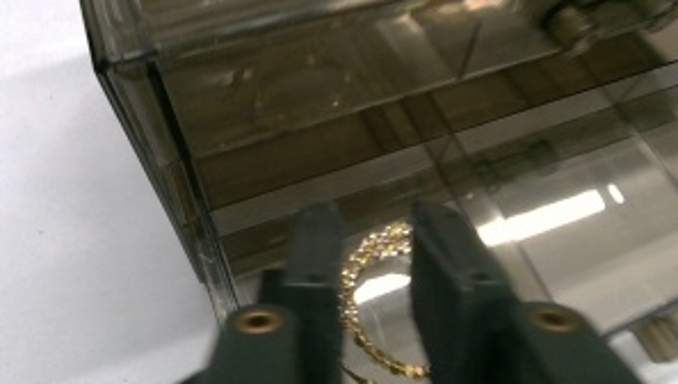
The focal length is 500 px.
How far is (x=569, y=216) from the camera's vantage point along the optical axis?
0.20 meters

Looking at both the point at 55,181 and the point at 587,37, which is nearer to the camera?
the point at 587,37

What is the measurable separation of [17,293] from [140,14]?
0.413ft

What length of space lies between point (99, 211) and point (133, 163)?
24 mm

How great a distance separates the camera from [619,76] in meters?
0.17

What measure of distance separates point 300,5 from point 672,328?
11.5 cm

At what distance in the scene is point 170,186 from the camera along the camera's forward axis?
114mm

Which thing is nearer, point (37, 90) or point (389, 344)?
point (389, 344)

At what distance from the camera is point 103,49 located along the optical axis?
85 millimetres

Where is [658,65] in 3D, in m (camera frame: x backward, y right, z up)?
(-0.171, 0.107, 0.042)

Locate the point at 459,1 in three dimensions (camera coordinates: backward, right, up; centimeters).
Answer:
(-10.8, 2.6, 4.0)

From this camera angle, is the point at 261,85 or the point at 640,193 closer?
the point at 261,85

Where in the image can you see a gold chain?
(370, 284)

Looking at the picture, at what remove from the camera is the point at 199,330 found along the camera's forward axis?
163mm

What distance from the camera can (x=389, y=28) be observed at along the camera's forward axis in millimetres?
105

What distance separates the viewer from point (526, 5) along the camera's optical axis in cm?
11.8

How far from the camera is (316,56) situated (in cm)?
10.3
